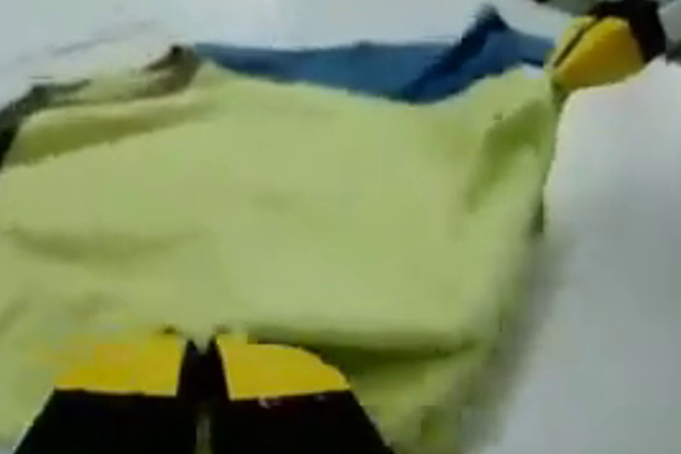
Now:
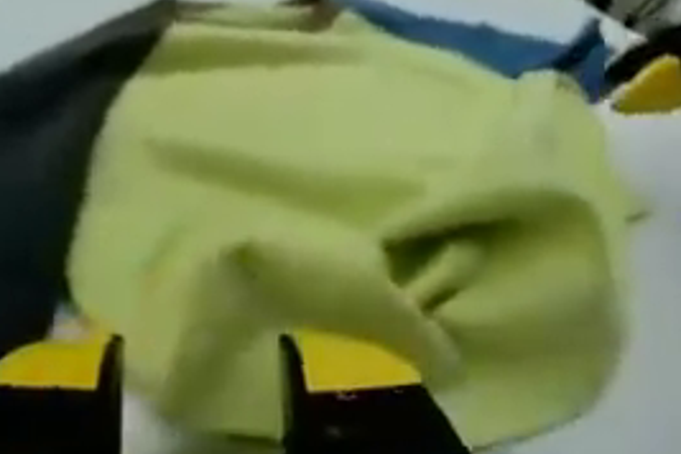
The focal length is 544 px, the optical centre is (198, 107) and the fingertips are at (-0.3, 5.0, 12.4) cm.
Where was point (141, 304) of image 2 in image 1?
[8, 382]
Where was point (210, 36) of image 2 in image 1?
[68, 119]
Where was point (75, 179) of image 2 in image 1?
out of view
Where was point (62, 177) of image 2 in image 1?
out of view
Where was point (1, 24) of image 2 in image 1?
out of view
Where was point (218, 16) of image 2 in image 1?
[81, 96]
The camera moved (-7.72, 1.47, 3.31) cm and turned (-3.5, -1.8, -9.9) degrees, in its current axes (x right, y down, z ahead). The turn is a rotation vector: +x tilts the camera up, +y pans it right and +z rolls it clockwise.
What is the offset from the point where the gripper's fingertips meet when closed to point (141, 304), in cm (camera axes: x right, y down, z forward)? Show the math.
Match in image 1: (8, 382)
Lens distortion: too large to triangulate
Depth ≈ 16.7 cm
Right of the camera ≈ -1.8 cm
Down from the camera ≈ 6.4 cm
From the fingertips = (right, down, depth) - fingertips = (-1.8, 6.4, 16.7) - (-0.3, 5.0, 12.4) = (-1.5, 1.4, 4.3) cm
Is that point where the fingertips would close? no
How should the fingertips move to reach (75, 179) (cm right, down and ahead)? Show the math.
Match in image 1: out of view, so can't triangulate
Depth ≈ 20.6 cm
Right of the camera ≈ -4.8 cm
Down from the camera ≈ 2.8 cm
From the fingertips = (right, down, depth) - fingertips = (-4.8, 2.8, 20.6) - (-0.3, 5.0, 12.4) = (-4.5, -2.2, 8.2) cm
Is that point where the fingertips would close? no
